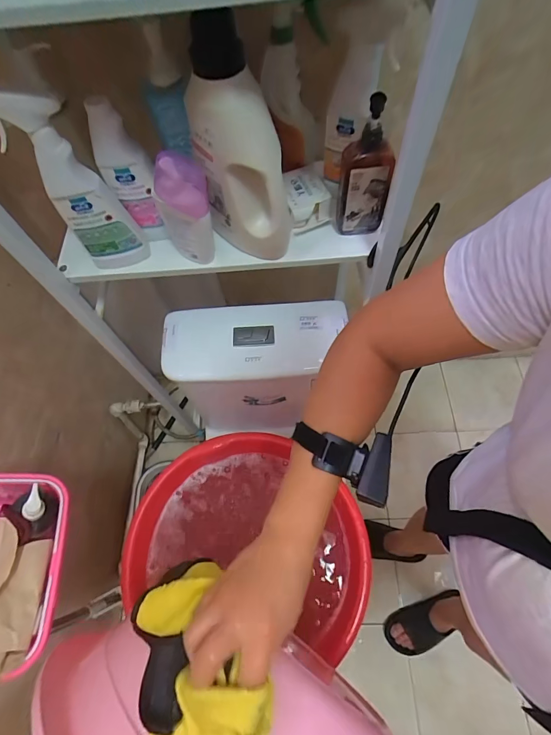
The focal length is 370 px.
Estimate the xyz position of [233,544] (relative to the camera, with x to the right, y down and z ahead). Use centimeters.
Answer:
(-9.1, 38.7, 80.9)

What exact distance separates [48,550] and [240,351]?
483mm

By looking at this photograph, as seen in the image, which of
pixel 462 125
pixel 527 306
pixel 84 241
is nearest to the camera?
pixel 527 306

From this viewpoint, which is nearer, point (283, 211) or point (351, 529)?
point (283, 211)

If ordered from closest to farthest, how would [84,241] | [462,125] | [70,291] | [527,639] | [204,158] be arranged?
[527,639] → [204,158] → [84,241] → [70,291] → [462,125]

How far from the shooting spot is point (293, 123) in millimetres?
627

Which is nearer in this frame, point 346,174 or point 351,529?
point 346,174

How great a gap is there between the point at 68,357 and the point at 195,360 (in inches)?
18.94

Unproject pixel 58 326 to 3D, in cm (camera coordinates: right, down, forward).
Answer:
(-57.3, -10.7, 97.8)

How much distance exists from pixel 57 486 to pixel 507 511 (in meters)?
0.665

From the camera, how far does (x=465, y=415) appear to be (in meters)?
1.406

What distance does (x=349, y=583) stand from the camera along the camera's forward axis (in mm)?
724

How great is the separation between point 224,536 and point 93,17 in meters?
0.837

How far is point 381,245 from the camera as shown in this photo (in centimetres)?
56.3

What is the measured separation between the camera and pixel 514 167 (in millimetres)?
854

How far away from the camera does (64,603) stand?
3.575 feet

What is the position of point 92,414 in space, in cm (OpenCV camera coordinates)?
(-54.1, 13.8, 109.4)

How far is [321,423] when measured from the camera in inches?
15.19

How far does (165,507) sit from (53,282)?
1.754ft

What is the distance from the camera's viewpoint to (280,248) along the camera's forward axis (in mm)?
591

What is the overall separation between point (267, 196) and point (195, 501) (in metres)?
0.670

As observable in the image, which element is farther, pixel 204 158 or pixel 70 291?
pixel 70 291

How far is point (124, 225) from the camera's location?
554 mm
